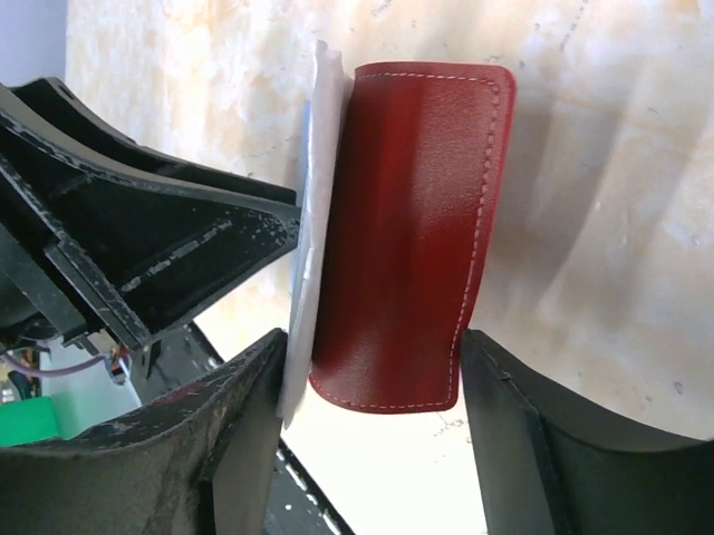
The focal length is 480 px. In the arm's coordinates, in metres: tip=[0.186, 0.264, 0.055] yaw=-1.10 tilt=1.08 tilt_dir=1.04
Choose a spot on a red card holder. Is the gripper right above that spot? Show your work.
Red card holder: at (427, 117)
Spot straight below the gripper: (377, 337)
Offset right in the picture ≈ 0.027 m
Offset up in the picture ≈ 0.060 m
Picture right, in the arm's axes = (cos(yaw), sin(yaw)) = (cos(-1.10), sin(-1.10)) = (0.454, -0.891)
Picture up, in the arm's axes = (-sin(yaw), cos(yaw)) = (0.891, 0.454)
Move = offset right × picture right + offset up × picture up = 0.027 × (0.454, -0.891) + 0.060 × (0.891, 0.454) = (0.066, 0.003) m
New position = tip + move = (0.186, 0.264) + (0.066, 0.003) = (0.252, 0.267) m
Distance to move = √(0.066² + 0.003²) = 0.066 m
Lined up (within 0.02 m)? 0.066 ≥ 0.02, so no
